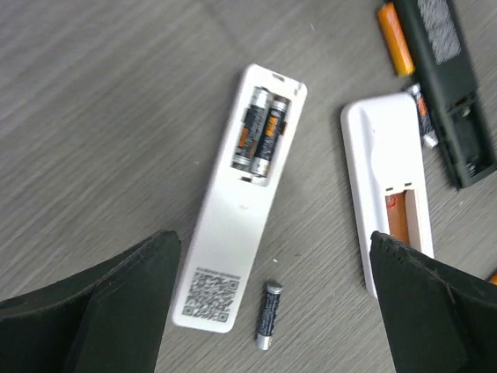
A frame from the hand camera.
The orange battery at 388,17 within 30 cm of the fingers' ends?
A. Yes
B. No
A.

